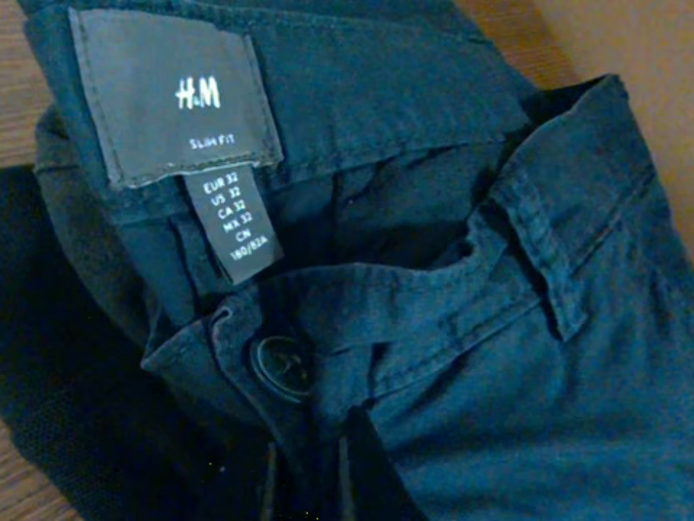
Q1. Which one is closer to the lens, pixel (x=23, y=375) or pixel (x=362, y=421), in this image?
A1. Pixel (x=362, y=421)

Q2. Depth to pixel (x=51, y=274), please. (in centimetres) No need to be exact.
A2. 11 cm

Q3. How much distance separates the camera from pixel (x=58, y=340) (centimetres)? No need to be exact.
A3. 11 cm

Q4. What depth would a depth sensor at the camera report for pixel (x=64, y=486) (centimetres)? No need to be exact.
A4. 10 cm

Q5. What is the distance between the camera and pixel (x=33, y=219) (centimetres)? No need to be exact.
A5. 11 cm

